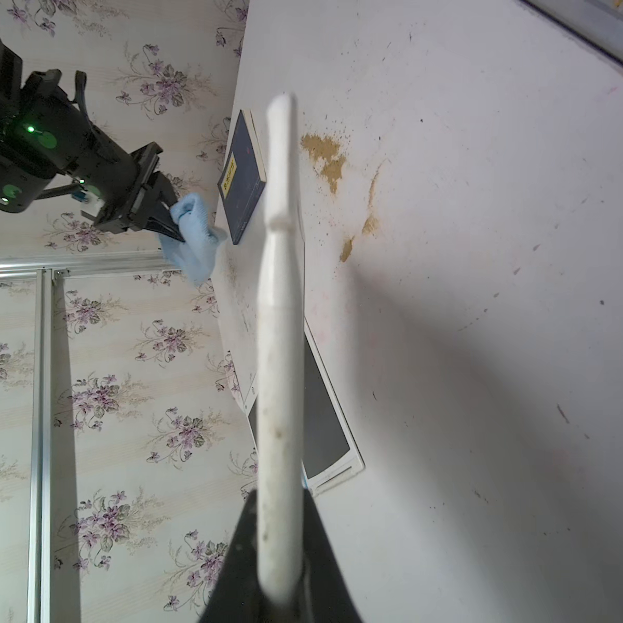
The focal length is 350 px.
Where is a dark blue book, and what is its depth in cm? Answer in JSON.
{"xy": [242, 177], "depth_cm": 59.3}
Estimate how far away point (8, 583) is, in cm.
55.7
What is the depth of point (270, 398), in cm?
6.6
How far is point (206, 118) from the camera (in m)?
0.716
